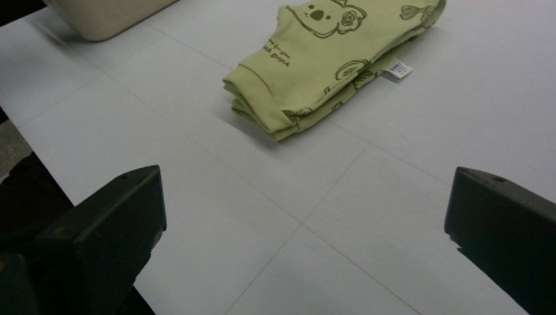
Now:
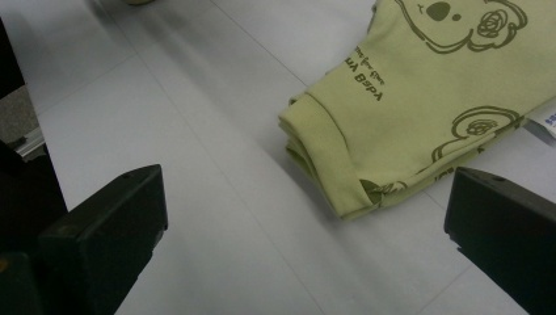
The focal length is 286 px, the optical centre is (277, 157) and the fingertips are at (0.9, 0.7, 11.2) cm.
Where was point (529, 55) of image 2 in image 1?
[370, 31]
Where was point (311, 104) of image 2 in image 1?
[244, 70]
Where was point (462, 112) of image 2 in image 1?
[339, 66]
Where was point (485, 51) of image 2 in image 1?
[347, 33]
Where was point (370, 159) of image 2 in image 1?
[287, 99]
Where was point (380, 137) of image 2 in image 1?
[292, 86]
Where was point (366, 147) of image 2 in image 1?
[283, 92]
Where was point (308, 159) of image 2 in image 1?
[247, 104]
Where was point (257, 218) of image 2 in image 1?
[218, 158]
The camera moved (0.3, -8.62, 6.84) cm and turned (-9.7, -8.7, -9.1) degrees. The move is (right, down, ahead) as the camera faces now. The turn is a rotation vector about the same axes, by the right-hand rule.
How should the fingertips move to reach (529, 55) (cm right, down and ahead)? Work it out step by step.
In image 1: (370, 31)
Lens distortion: small
Without the rotation = (370, 31) rotated by (9.7, 8.7, 9.1) degrees = (460, -21)
Shift in y = -21 − 55 = -76 px
Pixels from centre = -21 − 157 = -178 px
Depth = (focal length × move down − pixels from centre × move ahead) / shift = (286 × (-8.62) − (-178) × 6.84) / (-76) = (-2465.32 − (-1217.52)) / (-76) = -1247.8 / (-76) = 16.4 cm
Right of the camera ≈ 14.6 cm
Down from the camera ≈ -5.9 cm
Offset = (right, down, depth) − fingertips = (14.6, -5.9, 16.4) − (0.9, 0.7, 11.2) = (13.7, -6.6, 5.2) cm
Between the fingers? no
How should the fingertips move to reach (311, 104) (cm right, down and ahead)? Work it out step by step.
In image 1: (244, 70)
Lens distortion: small
Without the rotation = (244, 70) rotated by (9.7, 8.7, 9.1) degrees = (306, 13)
Shift in y = 13 − 104 = -91 px
Pixels from centre = 13 − 157 = -144 px
Depth = (focal length × move down − pixels from centre × move ahead) / shift = (286 × (-8.62) − (-144) × 6.84) / (-91) = (-2465.32 − (-984.96)) / (-91) = -1480.36 / (-91) = 16.3 cm
Right of the camera = (x − centre x) × depth / focal length = (311 − 277) × 16.3 / 286 = 1.9 cm
Down from the camera = (y − centre y) × depth / focal length = (104 − 157) × 16.3 / 286 = -3.0 cm
Offset = (right, down, depth) − fingertips = (1.9, -3.0, 16.3) − (0.9, 0.7, 11.2) = (1.0, -3.7, 5.1) cm
Between the fingers? no
